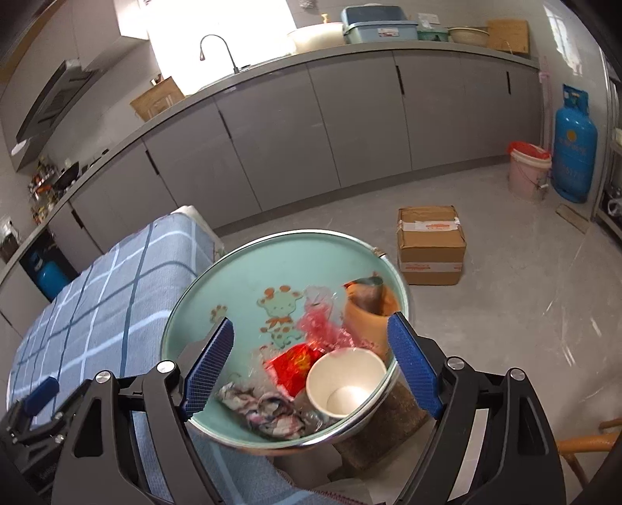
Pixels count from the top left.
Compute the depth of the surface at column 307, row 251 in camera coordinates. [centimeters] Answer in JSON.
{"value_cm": 26.7}
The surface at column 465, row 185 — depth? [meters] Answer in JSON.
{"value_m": 1.089}
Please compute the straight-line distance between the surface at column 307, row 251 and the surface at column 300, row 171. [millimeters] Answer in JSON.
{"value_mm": 958}
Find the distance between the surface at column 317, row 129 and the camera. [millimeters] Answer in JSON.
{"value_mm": 1003}
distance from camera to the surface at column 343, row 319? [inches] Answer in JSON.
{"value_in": 8.4}
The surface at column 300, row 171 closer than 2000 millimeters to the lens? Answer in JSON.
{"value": true}
